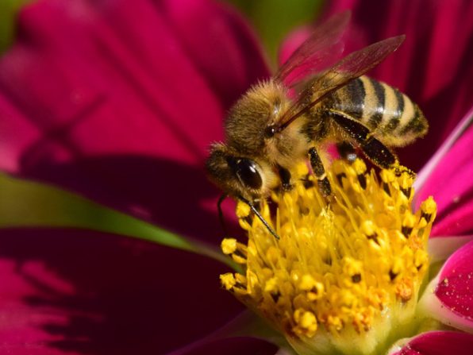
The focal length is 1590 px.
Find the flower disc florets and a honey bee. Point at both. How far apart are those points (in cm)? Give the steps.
Flower disc florets: at (336, 263), depth ≈ 8.4 cm
Honey bee: at (313, 117), depth ≈ 8.7 cm
Gap in the image plane ≈ 0.8 cm
Depth gap = 8.7 − 8.4 = 0.3 cm
Distance = √(gap in the image plane² + depth gap²) = √(0.8² + 0.3²) = 0.9 cm
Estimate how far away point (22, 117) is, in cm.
10.1
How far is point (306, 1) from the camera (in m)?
0.13
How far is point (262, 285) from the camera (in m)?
0.09
